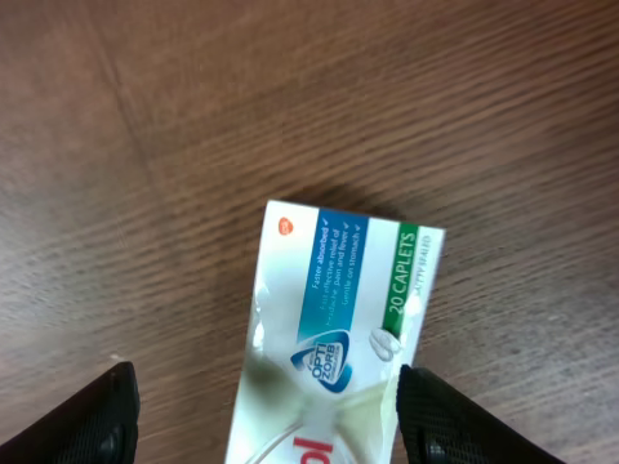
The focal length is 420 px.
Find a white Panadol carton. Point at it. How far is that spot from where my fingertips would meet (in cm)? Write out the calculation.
Where the fingertips would meet: pixel (277, 384), depth: about 9.5 cm
White Panadol carton: pixel (347, 264), depth: about 11.3 cm
Ahead = object depth - fingertip depth = 11.3 - 9.5 = 1.8 cm
Right of the fingertips: about 1.9 cm
Down from the fingertips: about -2.6 cm
Distance = sqrt(ahead^2 + right^2 + down^2) = sqrt(1.8^2 + 1.9^2 + (-2.6)^2) = 3.7 cm
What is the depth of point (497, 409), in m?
0.148
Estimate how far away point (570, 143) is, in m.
0.140
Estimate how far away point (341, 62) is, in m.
0.139
